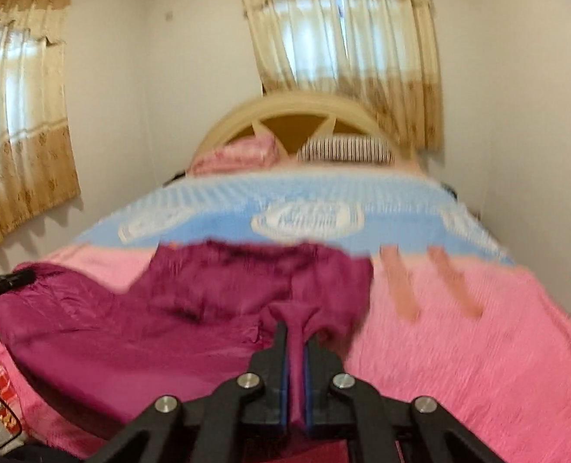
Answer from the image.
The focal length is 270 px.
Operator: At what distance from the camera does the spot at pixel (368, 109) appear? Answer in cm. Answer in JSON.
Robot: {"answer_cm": 180.3}
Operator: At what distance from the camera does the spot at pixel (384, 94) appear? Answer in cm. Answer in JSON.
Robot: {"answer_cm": 174.4}
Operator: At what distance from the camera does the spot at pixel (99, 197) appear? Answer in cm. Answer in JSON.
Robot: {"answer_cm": 183.0}
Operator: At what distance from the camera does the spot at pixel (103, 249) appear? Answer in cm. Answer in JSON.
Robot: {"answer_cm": 74.6}
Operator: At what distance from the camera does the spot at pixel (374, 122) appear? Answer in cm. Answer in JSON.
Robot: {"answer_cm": 181.6}
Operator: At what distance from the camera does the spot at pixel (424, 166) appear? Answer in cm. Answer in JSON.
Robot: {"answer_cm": 188.3}
